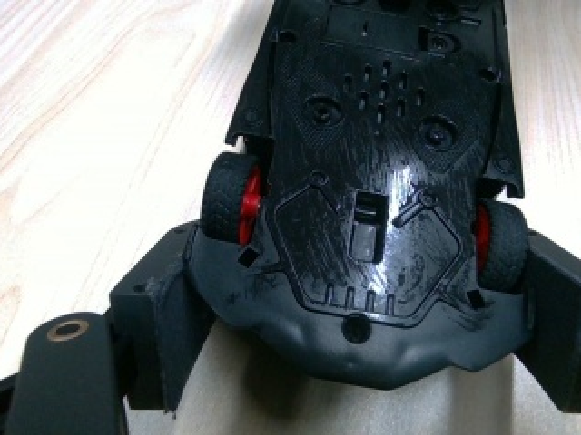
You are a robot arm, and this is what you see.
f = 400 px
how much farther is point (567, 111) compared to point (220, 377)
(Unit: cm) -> 3.2 cm
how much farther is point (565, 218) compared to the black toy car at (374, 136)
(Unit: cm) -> 3.3 cm
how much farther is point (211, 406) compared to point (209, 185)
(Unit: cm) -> 2.1 cm
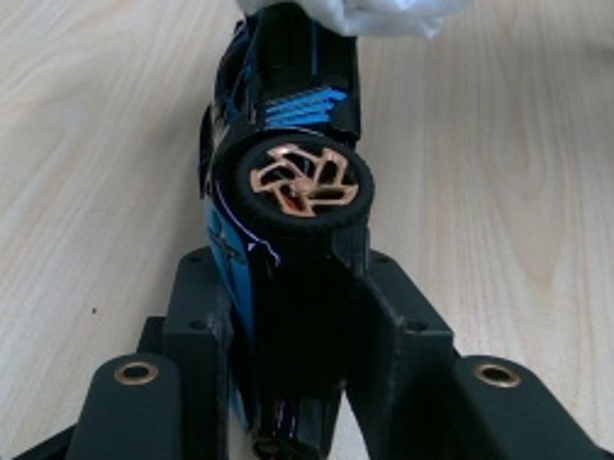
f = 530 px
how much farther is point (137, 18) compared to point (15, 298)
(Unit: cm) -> 10.0 cm
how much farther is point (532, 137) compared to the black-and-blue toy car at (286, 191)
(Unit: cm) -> 14.8 cm
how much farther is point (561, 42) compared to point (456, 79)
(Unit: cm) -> 3.7 cm
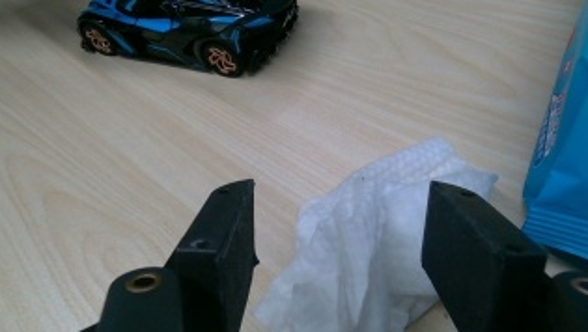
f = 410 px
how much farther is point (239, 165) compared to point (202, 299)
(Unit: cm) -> 11.4 cm
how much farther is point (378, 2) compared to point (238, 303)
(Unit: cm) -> 16.7 cm
